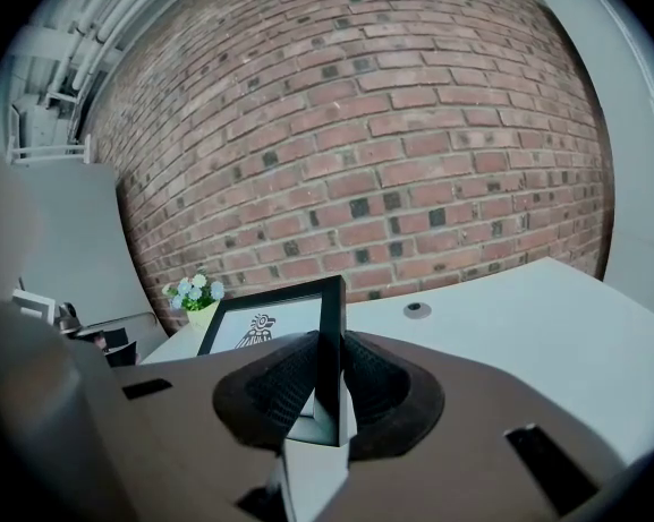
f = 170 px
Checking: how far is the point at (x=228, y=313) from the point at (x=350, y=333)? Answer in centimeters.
12.0 cm

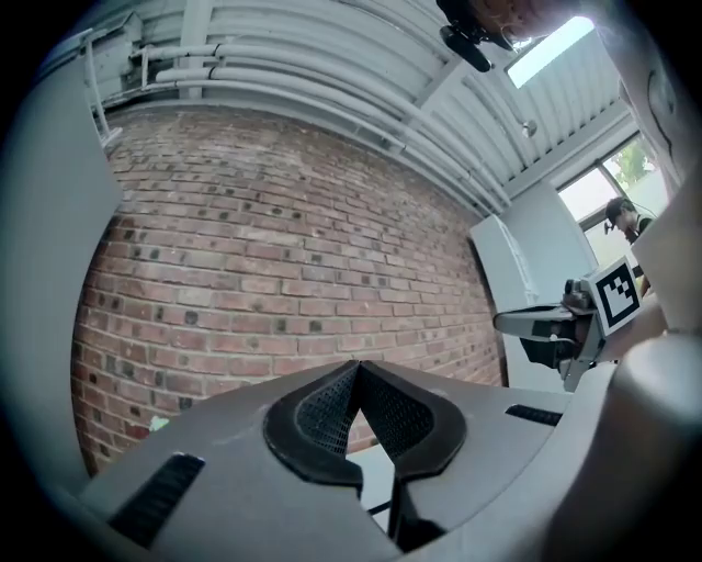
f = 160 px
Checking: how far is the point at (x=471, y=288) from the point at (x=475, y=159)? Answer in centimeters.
124.3 cm

